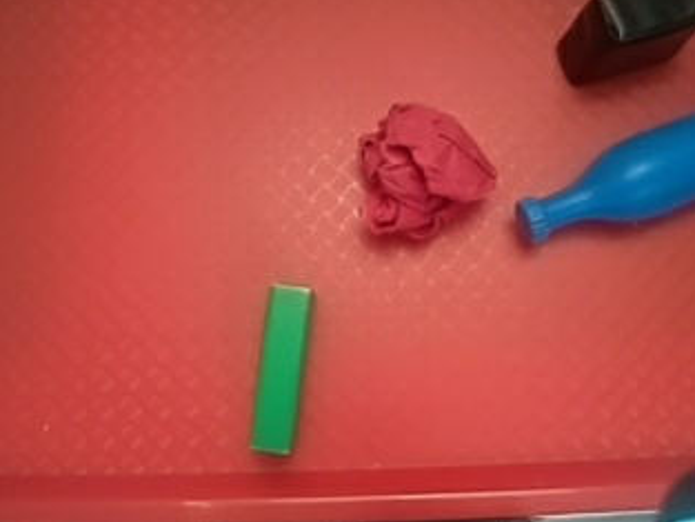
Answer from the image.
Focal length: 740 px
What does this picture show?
A green block, a crumpled red item, part of a blue bottle and part of a dark boxy object lie on a textured red surface.
What's the z-distance of the blue bottle at (667, 165) from the camera?
27.0 centimeters.
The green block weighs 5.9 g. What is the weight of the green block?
The green block weighs 5.9 g.
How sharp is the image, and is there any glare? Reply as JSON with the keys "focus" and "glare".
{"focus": "slightly soft", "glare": "some shine on the textured surface"}
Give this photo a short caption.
Assorted objects on a red tray
